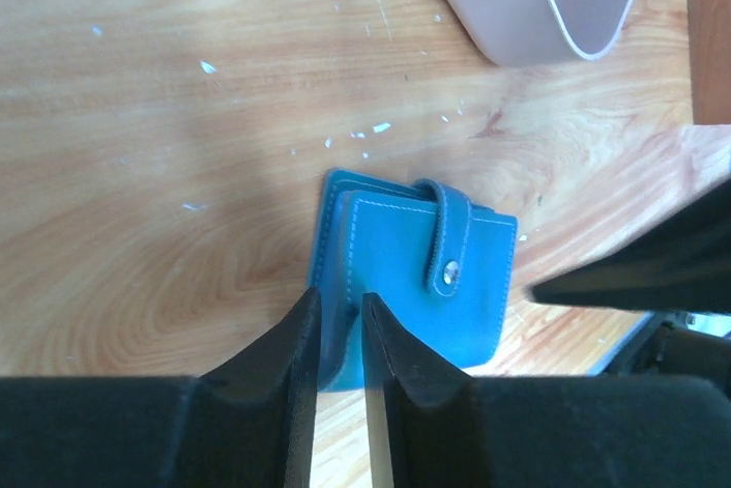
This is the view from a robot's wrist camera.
**On which side, left or right, of the fingers is the shiny metal snap located at column 451, row 269?**
right

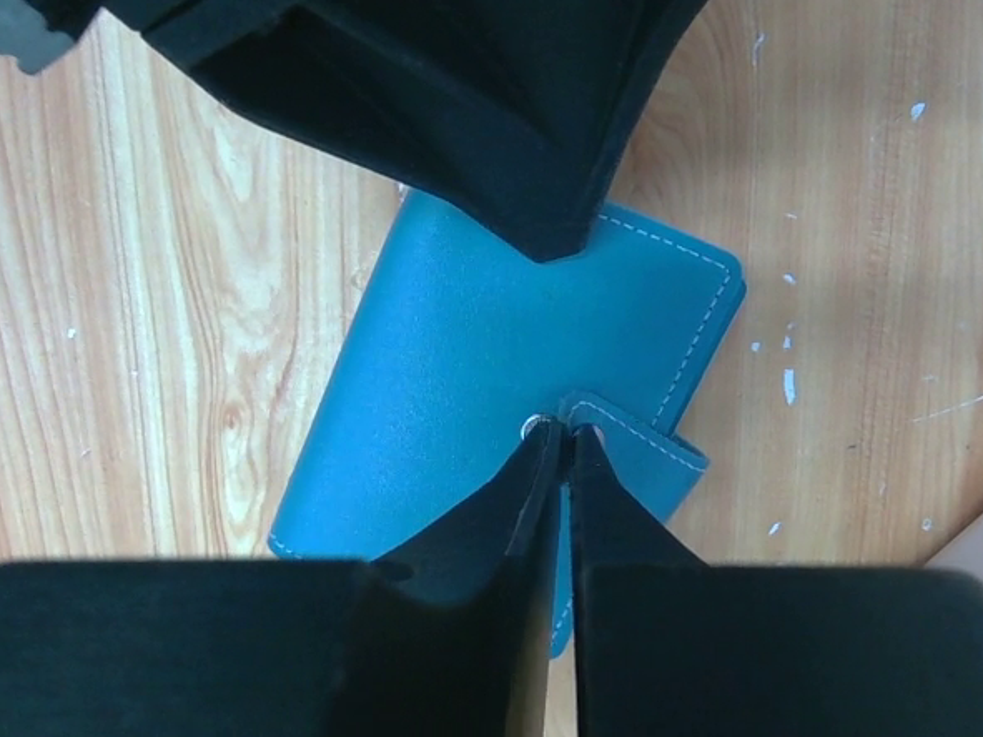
**On which side, left or right, of the fingers is the card holder located at column 498, row 340?**
left

